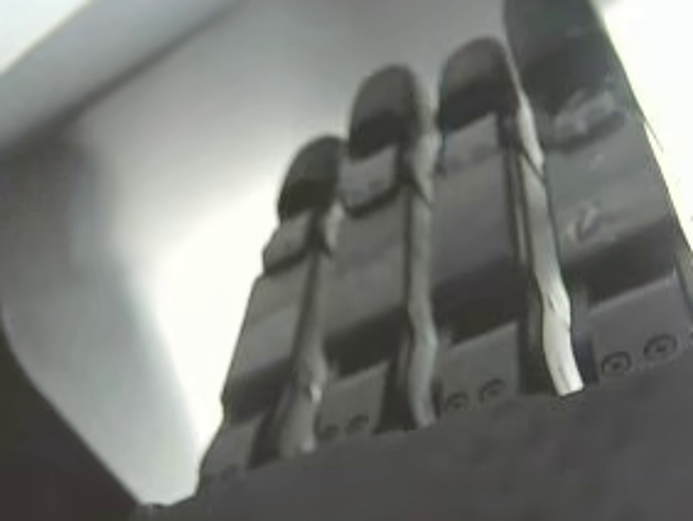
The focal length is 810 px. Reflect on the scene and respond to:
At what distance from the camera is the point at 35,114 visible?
0.442 metres

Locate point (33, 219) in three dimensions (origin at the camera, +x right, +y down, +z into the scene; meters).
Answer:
(-0.209, -0.027, 0.533)

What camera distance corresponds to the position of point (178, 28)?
1.393 ft

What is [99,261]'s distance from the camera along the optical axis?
0.524 m

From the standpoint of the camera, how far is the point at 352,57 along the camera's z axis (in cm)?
43.1

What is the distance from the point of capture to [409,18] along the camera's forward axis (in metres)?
0.415

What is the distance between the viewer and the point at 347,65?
0.433 m

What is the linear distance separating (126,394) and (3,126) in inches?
8.21

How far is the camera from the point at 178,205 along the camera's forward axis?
491 millimetres

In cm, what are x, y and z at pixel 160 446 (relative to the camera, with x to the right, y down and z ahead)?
(-13.1, 13.1, 55.9)

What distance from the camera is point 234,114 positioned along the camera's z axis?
46.3 centimetres

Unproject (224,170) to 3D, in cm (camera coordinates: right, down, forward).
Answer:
(-7.2, -5.2, 47.4)

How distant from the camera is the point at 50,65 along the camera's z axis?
1.200 feet
